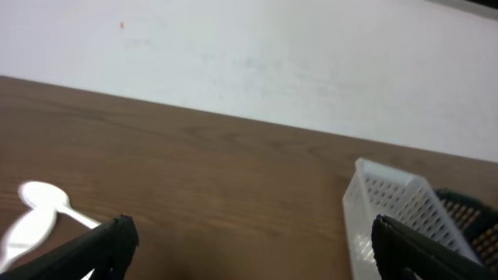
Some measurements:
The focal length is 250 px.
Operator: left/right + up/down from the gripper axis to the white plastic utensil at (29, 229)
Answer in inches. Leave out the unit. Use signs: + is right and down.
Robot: [-10.3, 6.0]
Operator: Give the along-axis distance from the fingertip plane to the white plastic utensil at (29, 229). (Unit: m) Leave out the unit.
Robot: 0.147
